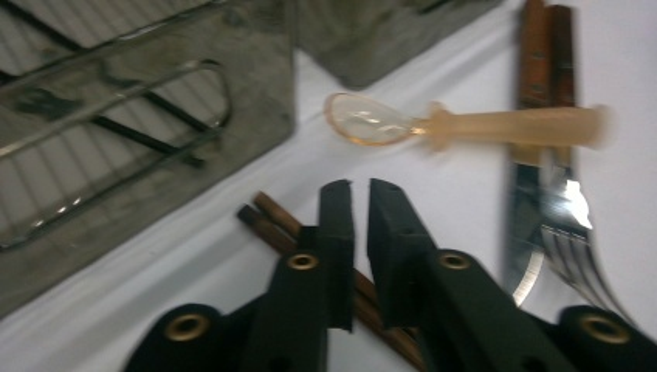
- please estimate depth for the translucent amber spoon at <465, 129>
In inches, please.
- 6.2 inches
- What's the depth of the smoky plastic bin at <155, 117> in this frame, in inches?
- 6.5 inches
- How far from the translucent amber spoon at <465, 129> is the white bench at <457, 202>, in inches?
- 1.4 inches
